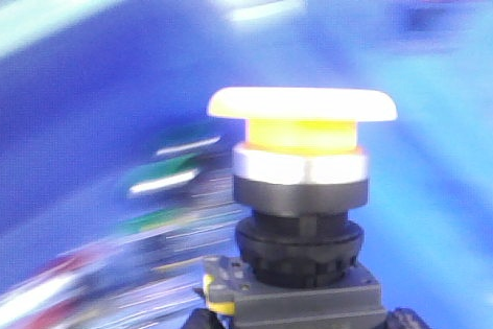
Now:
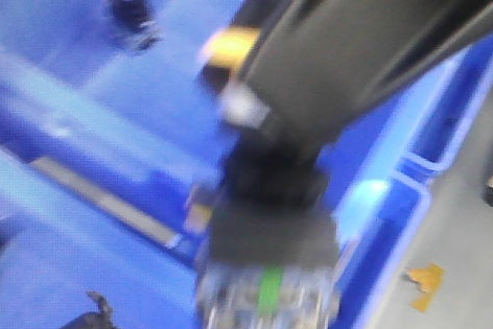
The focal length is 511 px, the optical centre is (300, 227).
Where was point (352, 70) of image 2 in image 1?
out of view
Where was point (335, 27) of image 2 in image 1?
out of view
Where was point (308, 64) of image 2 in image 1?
out of view
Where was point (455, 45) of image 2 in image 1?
moved
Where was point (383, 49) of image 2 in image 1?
out of view
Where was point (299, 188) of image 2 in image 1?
moved
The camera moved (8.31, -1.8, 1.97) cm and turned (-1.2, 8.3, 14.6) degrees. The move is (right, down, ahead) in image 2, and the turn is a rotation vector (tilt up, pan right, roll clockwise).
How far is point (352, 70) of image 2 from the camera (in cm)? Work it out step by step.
In image 1: out of view, so can't triangulate
Depth by eye ≈ 9.7 cm
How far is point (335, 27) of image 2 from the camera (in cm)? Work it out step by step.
In image 1: out of view, so can't triangulate
Depth by eye ≈ 9.6 cm
